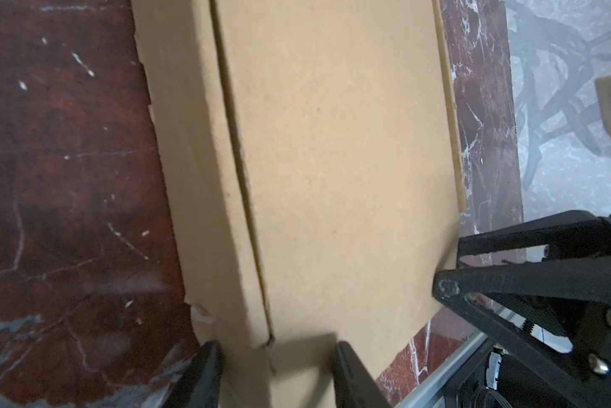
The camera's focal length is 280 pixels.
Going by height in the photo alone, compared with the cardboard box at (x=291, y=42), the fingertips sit lower.
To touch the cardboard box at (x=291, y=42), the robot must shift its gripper 4 millimeters right, 88 millimeters up and 38 millimeters forward.
